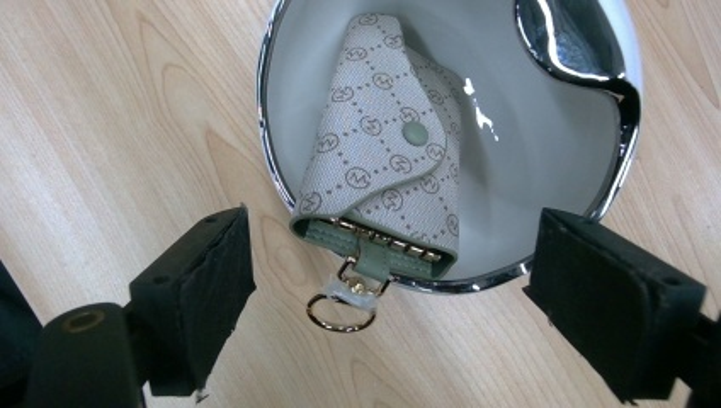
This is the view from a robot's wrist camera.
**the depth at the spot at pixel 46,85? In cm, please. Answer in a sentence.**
I'd say 19.5 cm.

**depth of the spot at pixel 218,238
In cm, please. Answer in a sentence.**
It's about 8.1 cm away.

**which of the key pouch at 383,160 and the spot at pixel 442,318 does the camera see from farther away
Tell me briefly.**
the spot at pixel 442,318

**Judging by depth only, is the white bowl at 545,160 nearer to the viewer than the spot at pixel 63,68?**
Yes.

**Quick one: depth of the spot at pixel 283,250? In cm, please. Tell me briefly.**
20.8 cm.

